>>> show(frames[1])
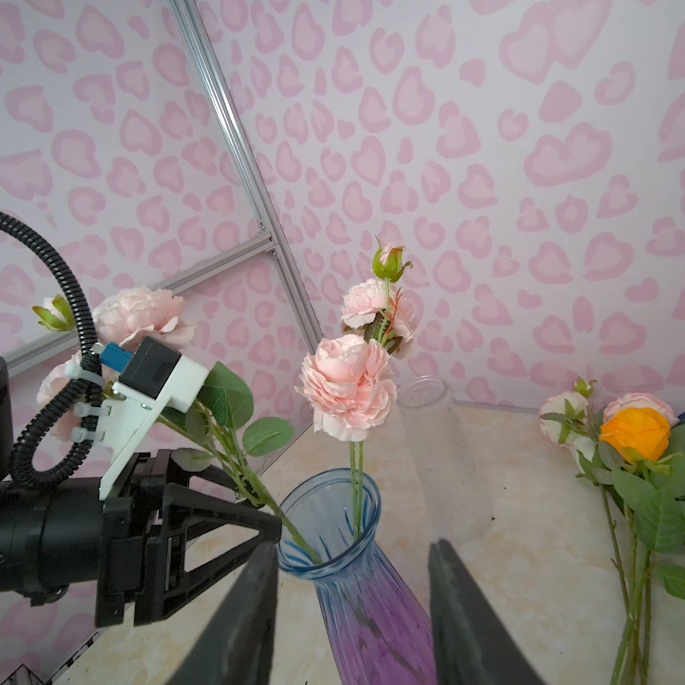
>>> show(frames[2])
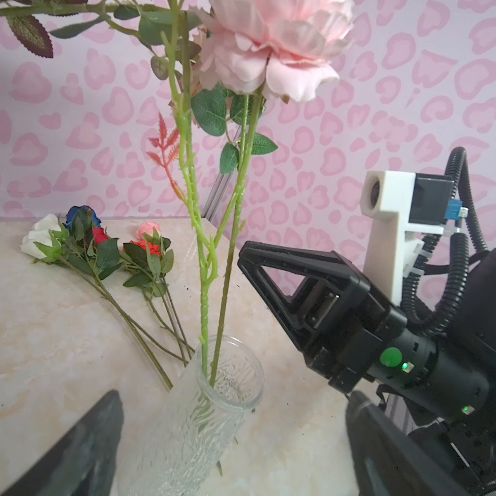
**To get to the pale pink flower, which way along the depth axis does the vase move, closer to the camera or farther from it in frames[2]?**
closer

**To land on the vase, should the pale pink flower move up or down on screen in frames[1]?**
down

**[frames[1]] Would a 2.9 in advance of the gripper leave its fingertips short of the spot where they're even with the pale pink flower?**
yep

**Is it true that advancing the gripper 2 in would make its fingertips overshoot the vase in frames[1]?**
nope

